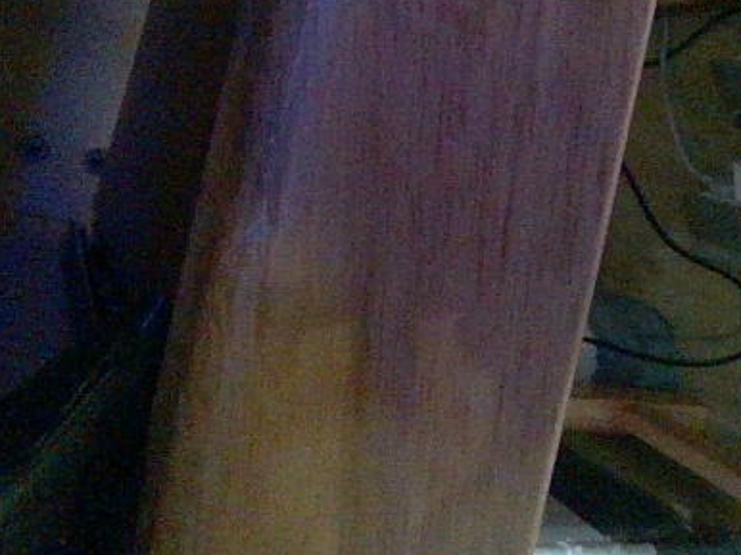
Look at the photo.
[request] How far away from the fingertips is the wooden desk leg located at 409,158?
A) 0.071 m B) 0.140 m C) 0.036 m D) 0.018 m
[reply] C
